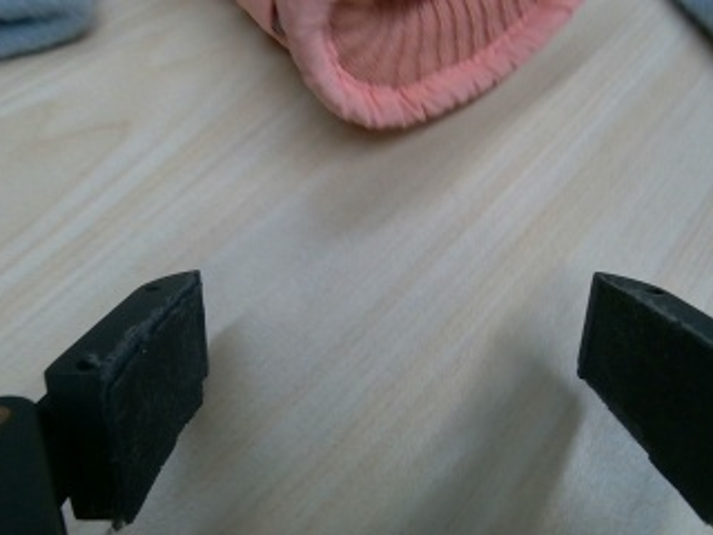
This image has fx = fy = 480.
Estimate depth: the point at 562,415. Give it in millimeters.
102 millimeters.

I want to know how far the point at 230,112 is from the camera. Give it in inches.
5.3 inches.

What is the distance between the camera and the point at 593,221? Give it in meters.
0.123 meters.

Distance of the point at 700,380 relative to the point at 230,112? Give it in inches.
4.8 inches.

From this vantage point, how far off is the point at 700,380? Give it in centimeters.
6.6 centimeters.

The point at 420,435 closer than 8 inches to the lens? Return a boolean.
True

